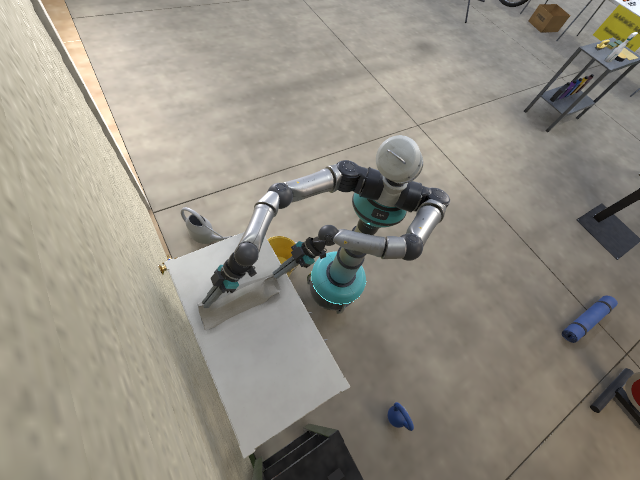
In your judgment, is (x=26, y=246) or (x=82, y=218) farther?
(x=82, y=218)

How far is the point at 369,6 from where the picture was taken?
4.581 m

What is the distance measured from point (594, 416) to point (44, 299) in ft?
10.402

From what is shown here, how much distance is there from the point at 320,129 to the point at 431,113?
4.548 feet

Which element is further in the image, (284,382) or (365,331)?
(365,331)

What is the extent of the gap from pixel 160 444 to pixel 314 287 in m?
1.603

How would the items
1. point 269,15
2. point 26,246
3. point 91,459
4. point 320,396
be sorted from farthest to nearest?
point 269,15, point 320,396, point 26,246, point 91,459

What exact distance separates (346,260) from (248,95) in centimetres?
239.6

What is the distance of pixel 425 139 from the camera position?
11.043ft

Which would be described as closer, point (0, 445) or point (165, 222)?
point (0, 445)

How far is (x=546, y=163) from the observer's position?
350.4 cm

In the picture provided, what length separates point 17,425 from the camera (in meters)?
0.232

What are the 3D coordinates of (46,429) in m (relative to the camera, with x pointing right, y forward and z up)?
(-0.226, 0.259, -0.157)

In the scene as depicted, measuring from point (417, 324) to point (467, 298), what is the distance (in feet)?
1.690

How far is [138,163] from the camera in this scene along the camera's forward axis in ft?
8.616

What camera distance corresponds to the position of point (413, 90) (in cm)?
375.9

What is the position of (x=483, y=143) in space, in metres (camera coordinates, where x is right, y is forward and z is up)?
(1.824, 3.493, 1.077)

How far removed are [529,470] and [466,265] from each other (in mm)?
1424

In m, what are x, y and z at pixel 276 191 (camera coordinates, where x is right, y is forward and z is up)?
(-0.145, 1.043, 0.162)

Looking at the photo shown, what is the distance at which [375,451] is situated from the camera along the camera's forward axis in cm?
190.7

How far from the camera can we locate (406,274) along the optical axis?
2.533 meters

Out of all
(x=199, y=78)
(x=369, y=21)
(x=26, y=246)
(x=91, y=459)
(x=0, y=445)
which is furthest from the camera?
(x=369, y=21)

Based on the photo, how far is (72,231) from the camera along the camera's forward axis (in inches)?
20.99
